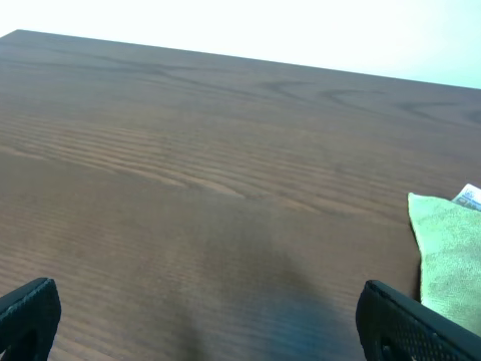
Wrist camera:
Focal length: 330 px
**Question:** After going 20 cm forward, am I still short of the cloth located at <469, 240>?
Options: Yes | No
**Answer:** No

**Question:** Report the depth value at the white tag.
Options: 12.0 cm | 53.1 cm | 32.3 cm | 19.7 cm
**Answer:** 32.3 cm

**Question:** how far left-right is the white tag relative to the hand
Options: left 27.0 cm | right 27.0 cm
**Answer:** right 27.0 cm

**Question:** Right or left: which way to slide the gripper toward the cloth located at <469, 240>?
Options: left | right
**Answer:** right

